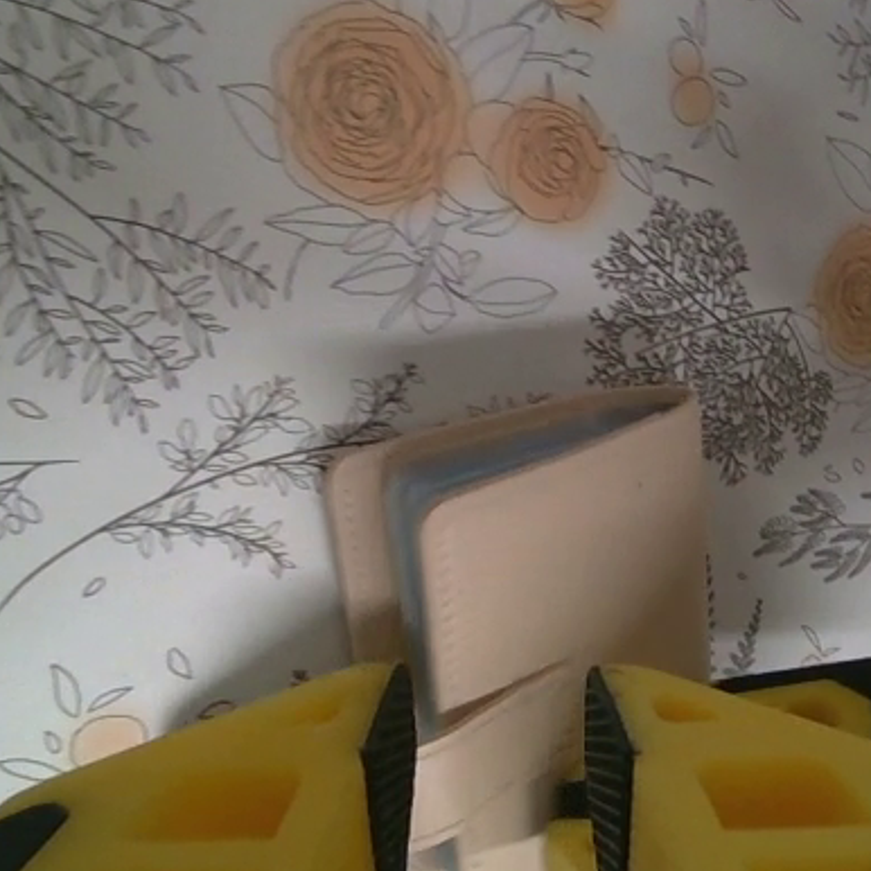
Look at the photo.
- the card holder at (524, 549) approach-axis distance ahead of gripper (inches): 2
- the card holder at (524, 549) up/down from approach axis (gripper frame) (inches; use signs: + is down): 1
